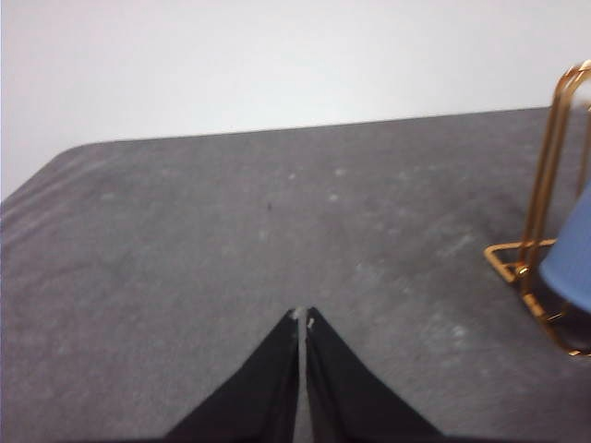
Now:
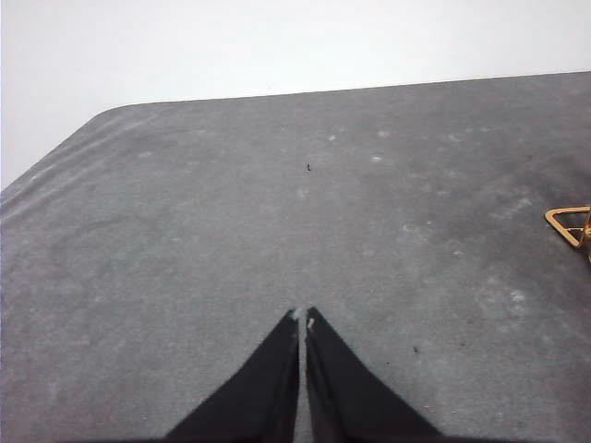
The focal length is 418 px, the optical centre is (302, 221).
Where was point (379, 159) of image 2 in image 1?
[336, 198]
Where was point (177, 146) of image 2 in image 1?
[141, 186]
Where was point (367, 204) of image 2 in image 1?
[325, 244]
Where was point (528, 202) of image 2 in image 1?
[470, 239]
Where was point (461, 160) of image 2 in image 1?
[411, 198]
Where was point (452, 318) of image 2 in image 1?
[400, 356]
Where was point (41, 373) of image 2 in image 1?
[6, 428]
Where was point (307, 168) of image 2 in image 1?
[269, 208]
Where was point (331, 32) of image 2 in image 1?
[290, 75]
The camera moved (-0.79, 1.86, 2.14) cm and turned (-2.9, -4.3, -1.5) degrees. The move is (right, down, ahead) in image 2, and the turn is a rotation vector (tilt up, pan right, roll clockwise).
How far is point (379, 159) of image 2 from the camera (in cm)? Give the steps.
Same point in image 1: (336, 198)
Lens distortion: small
Corrected for the turn = (336, 198) rotated by (2.9, 4.3, 1.5) degrees = (369, 178)
Disparity in y = 178 - 159 = 19 px
Pixels from centre = 178 - 221 = -43 px
Depth = (focal length × move down - pixels from centre × move ahead) / disparity = (418 × 1.86 - (-43) × 2.14) / 19 = (777.48 - (-92.02)) / 19 = 869.5 / 19 = 45.8 cm
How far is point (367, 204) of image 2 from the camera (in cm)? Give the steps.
Same point in image 1: (325, 244)
Lens distortion: small
Corrected for the turn = (325, 244) rotated by (2.9, 4.3, 1.5) degrees = (356, 224)
Disparity in y = 224 - 204 = 20 px
Pixels from centre = 224 - 221 = 3 px
Depth = (focal length × move down - pixels from centre × move ahead) / disparity = (418 × 1.86 - 3 × 2.14) / 20 = (777.48 - 6.42) / 20 = 771.06 / 20 = 38.6 cm
